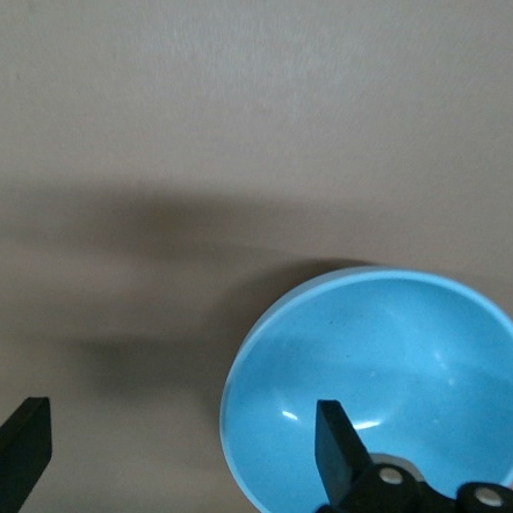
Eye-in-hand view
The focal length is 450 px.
| side offset from the gripper to the blue cup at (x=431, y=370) | right 4.7 inches |
| remaining TCP advance to the blue cup | 2.4 inches |
